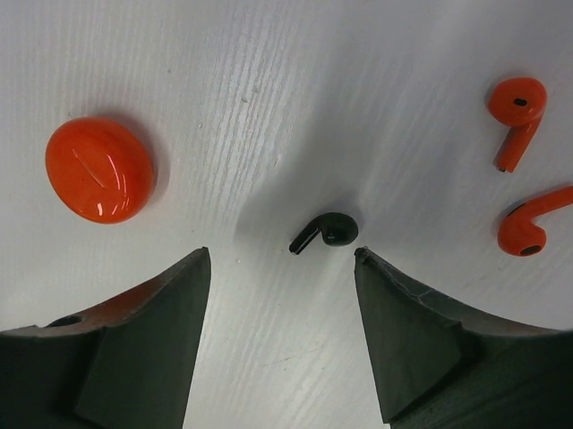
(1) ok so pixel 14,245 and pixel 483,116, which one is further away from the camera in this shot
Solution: pixel 14,245
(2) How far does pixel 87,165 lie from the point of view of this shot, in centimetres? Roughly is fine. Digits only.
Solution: 15
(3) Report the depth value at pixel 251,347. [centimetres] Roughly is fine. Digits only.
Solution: 19
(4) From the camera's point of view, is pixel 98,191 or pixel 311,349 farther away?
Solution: pixel 311,349
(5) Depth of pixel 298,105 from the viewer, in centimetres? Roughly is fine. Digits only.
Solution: 14
